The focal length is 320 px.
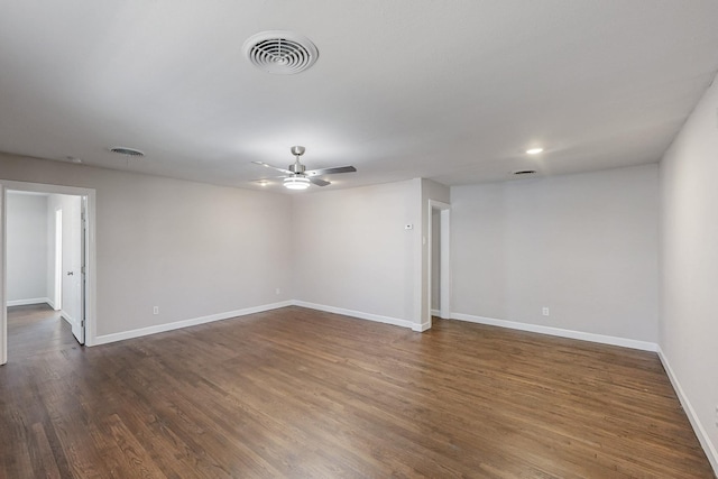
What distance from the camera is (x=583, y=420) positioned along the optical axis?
268 cm

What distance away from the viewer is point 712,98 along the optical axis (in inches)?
82.8

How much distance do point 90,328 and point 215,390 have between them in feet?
8.74

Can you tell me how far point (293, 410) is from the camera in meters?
2.86

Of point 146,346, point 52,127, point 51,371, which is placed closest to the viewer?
point 52,127

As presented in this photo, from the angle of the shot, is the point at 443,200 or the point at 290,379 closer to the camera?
the point at 290,379

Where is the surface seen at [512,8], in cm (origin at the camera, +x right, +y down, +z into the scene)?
(68, -102, 142)

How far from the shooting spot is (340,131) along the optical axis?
3.03 metres

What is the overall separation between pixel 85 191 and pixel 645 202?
7.70 m

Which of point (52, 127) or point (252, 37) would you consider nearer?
point (252, 37)

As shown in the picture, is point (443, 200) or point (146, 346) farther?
point (443, 200)

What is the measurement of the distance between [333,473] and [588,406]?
239 cm

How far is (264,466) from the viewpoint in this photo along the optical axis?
7.02 ft

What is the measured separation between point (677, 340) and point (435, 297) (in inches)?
141

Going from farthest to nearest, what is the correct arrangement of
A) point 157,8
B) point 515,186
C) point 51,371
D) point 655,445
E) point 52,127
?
point 515,186, point 51,371, point 52,127, point 655,445, point 157,8

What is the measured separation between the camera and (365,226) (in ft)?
20.1

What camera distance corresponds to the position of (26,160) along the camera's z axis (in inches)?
158

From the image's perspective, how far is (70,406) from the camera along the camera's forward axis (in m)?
2.89

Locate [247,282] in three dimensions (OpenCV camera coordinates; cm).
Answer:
(-226, 86, 650)

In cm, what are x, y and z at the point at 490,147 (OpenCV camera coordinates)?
(145, -101, 353)

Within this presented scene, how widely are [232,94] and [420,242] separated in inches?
146

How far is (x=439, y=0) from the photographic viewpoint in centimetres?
137

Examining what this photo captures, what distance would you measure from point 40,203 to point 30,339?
4211 mm
